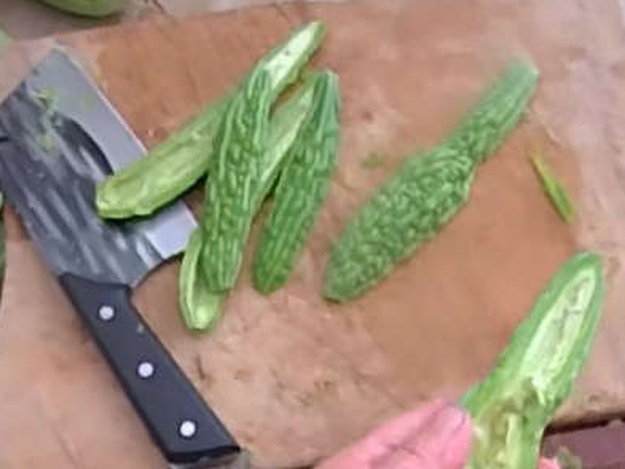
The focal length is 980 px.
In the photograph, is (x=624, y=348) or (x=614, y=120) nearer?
(x=624, y=348)

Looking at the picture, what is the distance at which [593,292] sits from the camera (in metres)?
0.42

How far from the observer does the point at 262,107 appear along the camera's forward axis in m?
0.56

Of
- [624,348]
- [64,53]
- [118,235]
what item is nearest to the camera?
[624,348]

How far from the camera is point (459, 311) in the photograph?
51.6 cm

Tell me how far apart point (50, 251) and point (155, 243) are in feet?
0.19

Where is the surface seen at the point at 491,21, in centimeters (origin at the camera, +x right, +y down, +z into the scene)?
(11.0, -13.0, 59.7)

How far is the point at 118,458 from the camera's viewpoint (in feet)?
1.67

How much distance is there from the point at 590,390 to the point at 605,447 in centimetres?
3.0

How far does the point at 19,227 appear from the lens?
22.40 inches

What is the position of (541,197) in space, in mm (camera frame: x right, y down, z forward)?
(126, -21, 537)

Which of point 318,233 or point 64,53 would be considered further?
point 64,53

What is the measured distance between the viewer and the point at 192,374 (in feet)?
1.72

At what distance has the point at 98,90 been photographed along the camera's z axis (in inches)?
23.91

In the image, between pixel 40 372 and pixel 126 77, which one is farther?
pixel 126 77

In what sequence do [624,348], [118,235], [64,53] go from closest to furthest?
1. [624,348]
2. [118,235]
3. [64,53]

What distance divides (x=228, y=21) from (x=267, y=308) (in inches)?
7.62

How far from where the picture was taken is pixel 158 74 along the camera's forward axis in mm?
613

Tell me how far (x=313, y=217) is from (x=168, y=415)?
0.444 ft

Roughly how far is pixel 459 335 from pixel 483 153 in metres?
0.11

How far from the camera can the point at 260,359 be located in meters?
0.53

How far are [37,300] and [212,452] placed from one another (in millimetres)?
142

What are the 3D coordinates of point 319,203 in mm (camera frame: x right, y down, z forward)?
(4, -18, 558)
